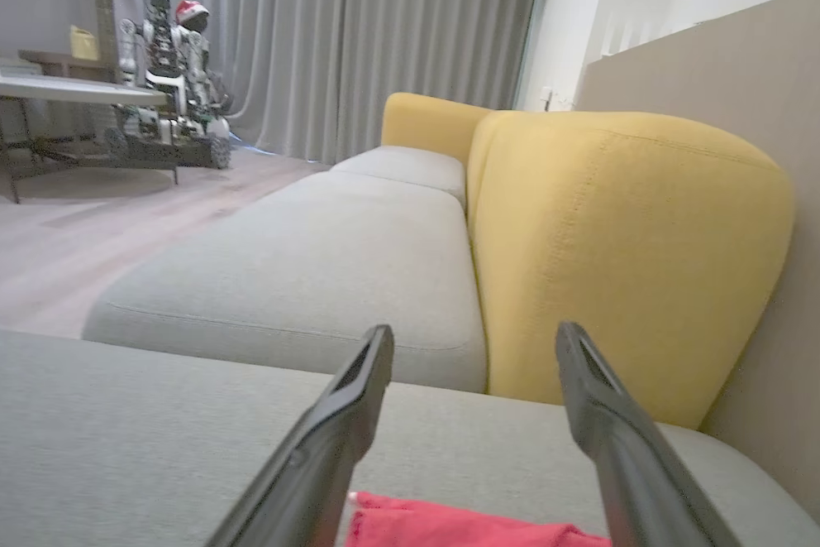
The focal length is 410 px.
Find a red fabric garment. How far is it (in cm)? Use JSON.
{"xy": [406, 533], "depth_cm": 21.3}
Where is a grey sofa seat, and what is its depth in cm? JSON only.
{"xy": [325, 264], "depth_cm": 66.7}
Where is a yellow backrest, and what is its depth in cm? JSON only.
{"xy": [630, 206], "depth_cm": 44.0}
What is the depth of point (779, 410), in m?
0.473
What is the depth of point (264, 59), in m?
3.234
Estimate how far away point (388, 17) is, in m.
3.111
